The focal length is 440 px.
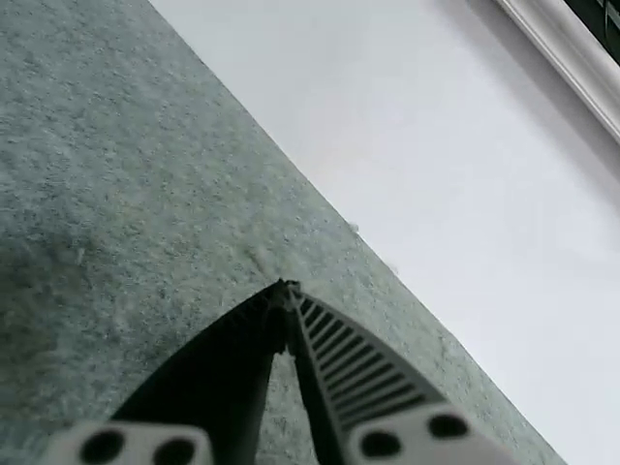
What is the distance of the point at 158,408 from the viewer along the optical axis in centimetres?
8.4

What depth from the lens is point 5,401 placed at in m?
0.16

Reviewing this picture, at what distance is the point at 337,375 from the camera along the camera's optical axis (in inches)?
3.71

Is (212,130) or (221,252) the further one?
(212,130)

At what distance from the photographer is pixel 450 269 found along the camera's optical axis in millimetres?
468

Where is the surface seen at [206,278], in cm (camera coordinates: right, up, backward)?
(-6.5, -2.9, -27.5)

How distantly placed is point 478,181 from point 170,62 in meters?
0.32

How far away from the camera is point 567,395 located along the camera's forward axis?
475 mm

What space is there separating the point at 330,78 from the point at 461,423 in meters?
0.41

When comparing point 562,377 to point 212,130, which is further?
point 562,377

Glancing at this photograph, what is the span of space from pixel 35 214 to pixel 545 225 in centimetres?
42.1

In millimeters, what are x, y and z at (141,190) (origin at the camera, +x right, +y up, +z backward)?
(-108, 27, -282)

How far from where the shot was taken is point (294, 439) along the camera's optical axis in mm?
246

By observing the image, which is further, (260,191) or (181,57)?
(181,57)

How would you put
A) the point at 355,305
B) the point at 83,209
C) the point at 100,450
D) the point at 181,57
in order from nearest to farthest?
the point at 100,450 < the point at 83,209 < the point at 355,305 < the point at 181,57

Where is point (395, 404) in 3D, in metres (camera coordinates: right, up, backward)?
(0.016, -0.033, -0.084)

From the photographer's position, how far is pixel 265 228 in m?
0.36

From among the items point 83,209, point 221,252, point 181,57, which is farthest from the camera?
point 181,57

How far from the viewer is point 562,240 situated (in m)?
0.43

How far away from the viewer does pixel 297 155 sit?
47.3 cm

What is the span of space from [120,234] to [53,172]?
4.9 centimetres

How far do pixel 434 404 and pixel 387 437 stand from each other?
0.01 m

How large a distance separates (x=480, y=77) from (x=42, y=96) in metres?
0.35
